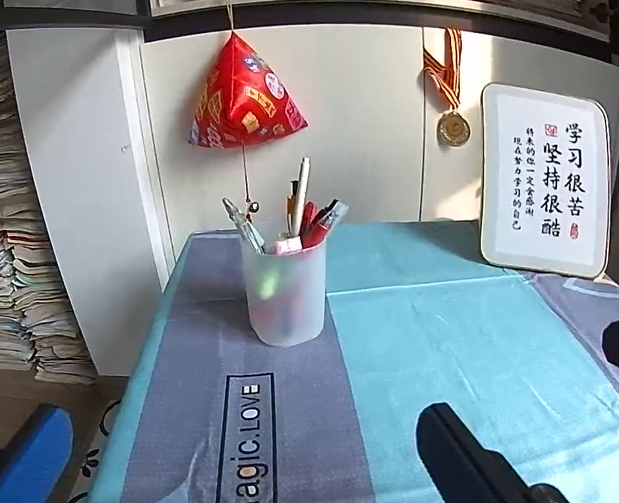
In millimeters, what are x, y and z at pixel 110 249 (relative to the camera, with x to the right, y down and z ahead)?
(-397, -9, 765)

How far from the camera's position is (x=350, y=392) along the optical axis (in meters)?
0.314

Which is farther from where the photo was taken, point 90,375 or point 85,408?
point 90,375

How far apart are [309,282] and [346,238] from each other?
0.722 feet

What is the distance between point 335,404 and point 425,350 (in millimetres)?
105

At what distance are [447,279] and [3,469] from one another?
18.23 inches

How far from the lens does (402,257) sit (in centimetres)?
51.4

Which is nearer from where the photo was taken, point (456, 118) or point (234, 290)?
point (234, 290)

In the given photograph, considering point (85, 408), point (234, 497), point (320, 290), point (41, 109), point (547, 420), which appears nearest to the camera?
point (234, 497)

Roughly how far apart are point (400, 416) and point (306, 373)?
0.089m

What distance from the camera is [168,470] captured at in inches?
9.41

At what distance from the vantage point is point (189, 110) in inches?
28.16

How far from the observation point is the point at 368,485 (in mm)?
235

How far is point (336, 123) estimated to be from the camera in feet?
2.443

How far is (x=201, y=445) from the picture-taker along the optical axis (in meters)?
0.262

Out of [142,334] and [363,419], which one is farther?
[142,334]

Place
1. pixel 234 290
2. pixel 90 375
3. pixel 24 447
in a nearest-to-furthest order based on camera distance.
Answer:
pixel 24 447 < pixel 234 290 < pixel 90 375

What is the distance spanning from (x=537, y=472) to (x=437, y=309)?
0.684ft

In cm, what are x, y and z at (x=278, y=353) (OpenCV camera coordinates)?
(-2.6, 9.0, 35.7)

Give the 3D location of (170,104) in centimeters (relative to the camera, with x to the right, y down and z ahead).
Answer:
(-24.9, -27.8, 70.7)

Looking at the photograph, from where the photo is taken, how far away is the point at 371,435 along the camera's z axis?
0.275 m

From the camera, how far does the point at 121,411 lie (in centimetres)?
28.5

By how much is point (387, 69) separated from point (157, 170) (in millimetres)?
480
